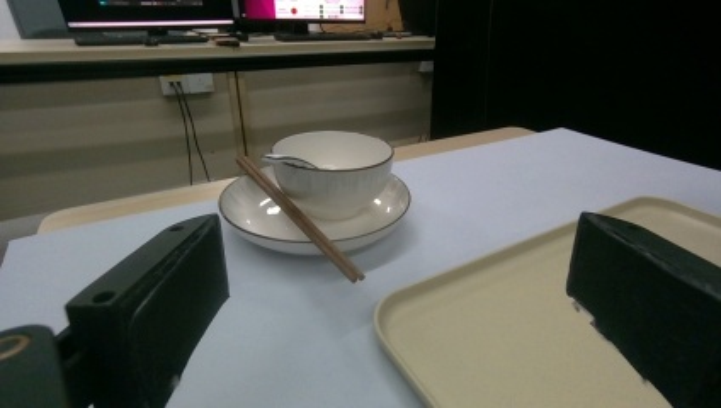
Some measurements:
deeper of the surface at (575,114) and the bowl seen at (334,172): surface at (575,114)
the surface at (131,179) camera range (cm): 129
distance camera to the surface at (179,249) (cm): 7
